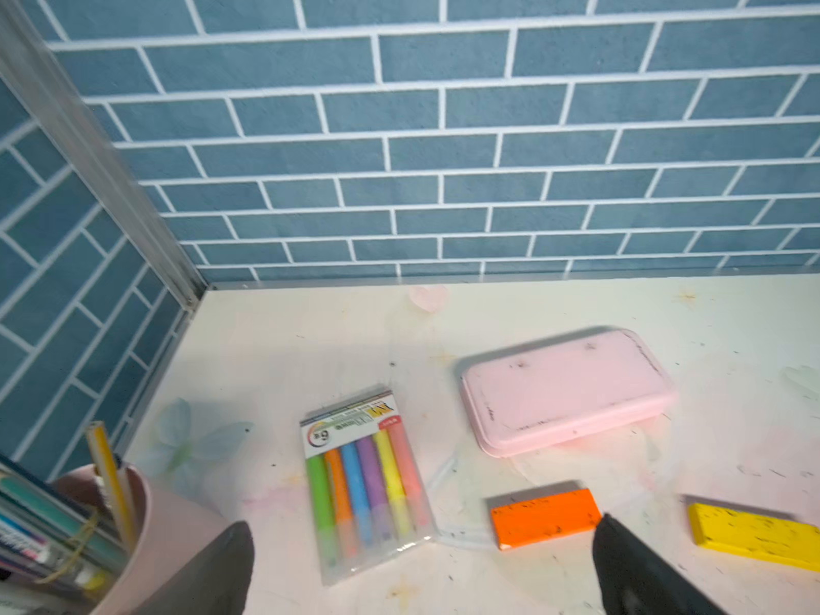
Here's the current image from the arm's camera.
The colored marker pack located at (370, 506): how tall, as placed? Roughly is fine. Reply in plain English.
It stands 2 centimetres high.

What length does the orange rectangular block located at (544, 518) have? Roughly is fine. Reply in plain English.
around 9 centimetres

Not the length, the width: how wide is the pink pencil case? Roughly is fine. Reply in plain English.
It measures about 9 centimetres.

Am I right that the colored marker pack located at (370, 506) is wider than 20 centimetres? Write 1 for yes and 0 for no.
0

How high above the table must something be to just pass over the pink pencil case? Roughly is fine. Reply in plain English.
It reaches 3 centimetres.

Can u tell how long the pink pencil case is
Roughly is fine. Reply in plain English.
I'd put the pink pencil case at 20 centimetres.

